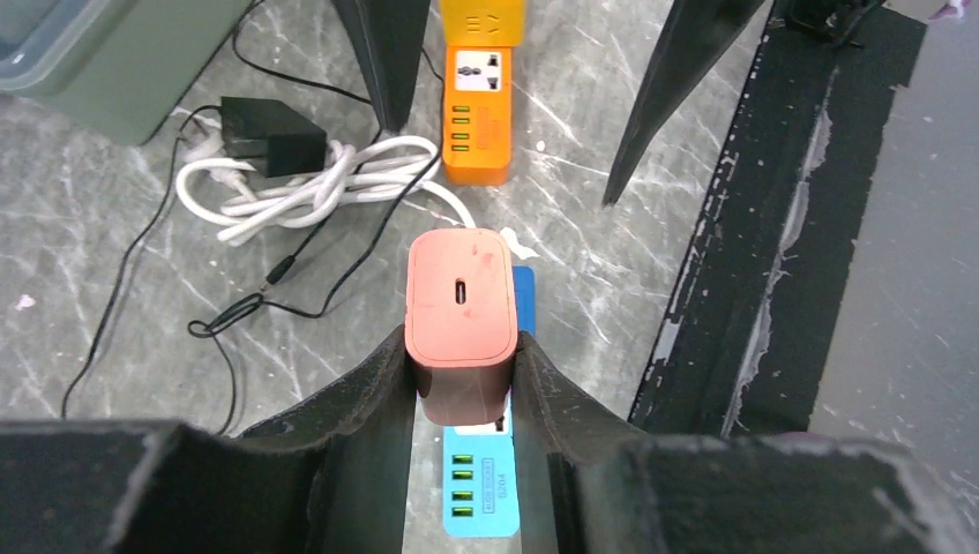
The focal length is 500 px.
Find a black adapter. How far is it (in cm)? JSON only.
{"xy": [274, 119], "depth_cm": 33.8}
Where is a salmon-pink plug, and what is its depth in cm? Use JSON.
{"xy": [461, 306], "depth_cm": 12.6}
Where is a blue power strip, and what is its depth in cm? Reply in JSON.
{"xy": [485, 496], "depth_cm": 31.0}
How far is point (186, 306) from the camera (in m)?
0.362
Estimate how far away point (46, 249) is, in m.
0.368
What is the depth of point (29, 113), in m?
0.392
